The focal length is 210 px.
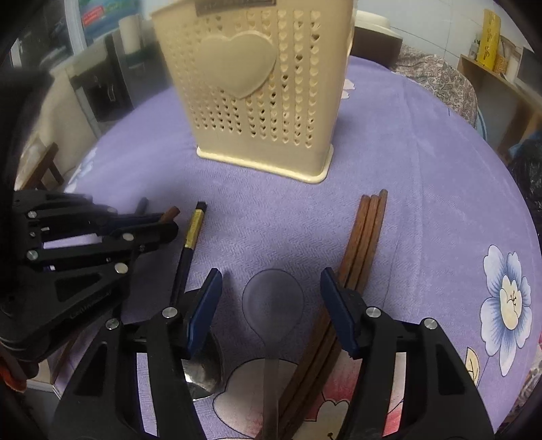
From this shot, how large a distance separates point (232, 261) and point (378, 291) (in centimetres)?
10.0

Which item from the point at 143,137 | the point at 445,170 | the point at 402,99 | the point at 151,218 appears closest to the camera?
the point at 151,218

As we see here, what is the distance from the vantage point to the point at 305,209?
0.156m

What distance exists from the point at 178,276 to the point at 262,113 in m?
0.126

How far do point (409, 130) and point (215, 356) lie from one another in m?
0.323

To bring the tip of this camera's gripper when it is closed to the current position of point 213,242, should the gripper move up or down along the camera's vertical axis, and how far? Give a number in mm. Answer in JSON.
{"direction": "up", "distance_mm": 20}

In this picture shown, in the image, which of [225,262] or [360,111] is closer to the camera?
[225,262]

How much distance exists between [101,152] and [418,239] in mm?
408

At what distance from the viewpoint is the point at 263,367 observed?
3.86 inches

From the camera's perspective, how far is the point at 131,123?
26.7cm

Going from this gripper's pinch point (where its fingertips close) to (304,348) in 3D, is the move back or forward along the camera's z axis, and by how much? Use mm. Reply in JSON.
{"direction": "back", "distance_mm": 26}

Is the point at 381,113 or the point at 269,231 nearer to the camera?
the point at 269,231

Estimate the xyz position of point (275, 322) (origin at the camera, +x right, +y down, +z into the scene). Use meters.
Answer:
(0.003, 0.062, 0.113)

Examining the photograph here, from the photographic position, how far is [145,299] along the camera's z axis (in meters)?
0.120

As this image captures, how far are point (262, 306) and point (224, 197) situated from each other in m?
0.091

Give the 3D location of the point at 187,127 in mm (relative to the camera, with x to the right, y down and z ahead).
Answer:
(-107, -117, 232)

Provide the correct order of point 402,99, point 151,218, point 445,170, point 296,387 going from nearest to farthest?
point 296,387 < point 151,218 < point 445,170 < point 402,99

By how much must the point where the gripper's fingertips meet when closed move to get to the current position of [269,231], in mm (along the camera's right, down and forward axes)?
(-2, -28, 18)

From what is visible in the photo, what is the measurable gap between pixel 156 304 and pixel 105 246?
58 mm

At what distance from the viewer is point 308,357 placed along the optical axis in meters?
0.097

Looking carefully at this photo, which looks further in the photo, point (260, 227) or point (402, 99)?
point (402, 99)

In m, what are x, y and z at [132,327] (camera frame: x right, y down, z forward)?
(-0.056, 0.044, 0.062)

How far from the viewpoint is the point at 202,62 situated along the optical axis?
4.20 inches

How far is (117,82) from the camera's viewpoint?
1.676ft

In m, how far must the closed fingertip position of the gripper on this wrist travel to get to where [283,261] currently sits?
0.012

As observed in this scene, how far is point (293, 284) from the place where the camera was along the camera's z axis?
126 millimetres

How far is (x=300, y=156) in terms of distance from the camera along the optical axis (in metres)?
0.155
